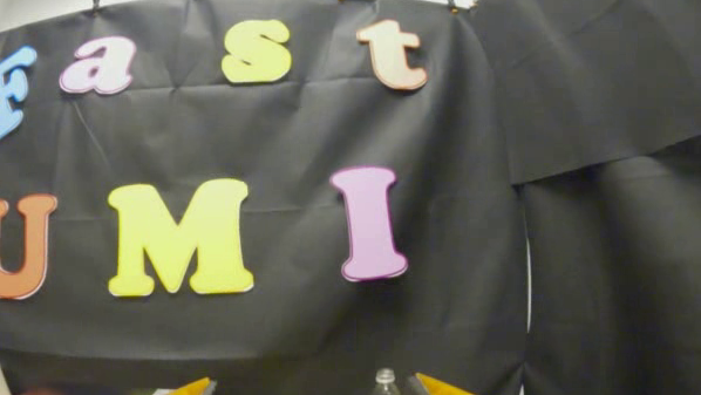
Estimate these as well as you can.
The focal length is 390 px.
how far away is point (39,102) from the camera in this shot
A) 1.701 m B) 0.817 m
B
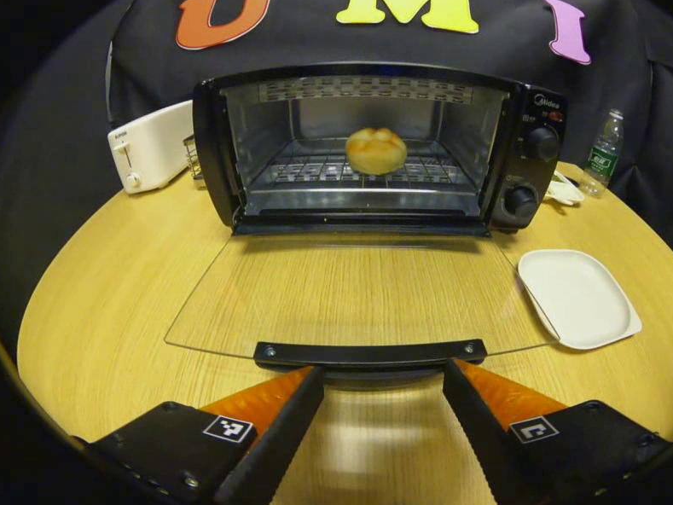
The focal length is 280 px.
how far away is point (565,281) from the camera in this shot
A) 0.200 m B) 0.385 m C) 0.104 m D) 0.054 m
A
